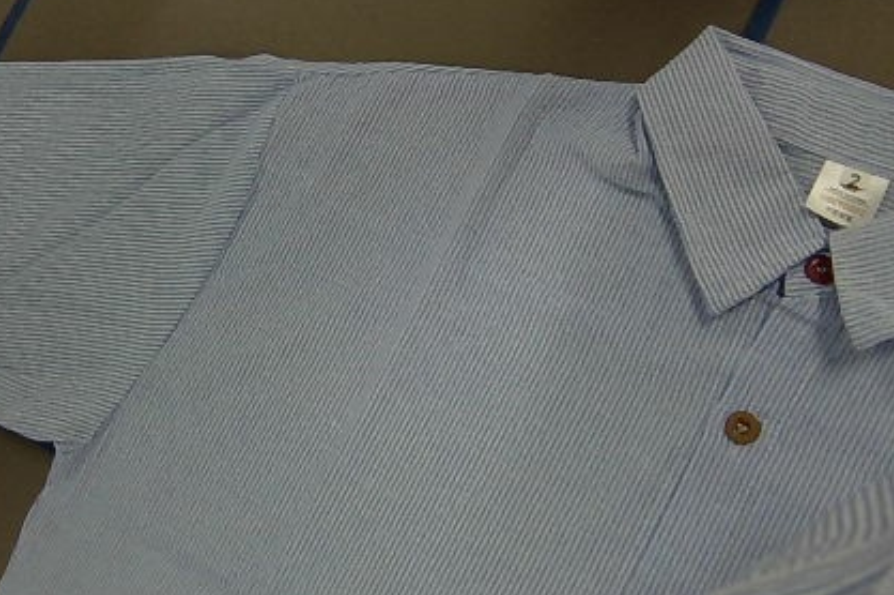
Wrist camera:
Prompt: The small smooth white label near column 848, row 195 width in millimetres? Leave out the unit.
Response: 25

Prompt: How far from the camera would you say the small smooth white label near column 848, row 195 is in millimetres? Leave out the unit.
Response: 402

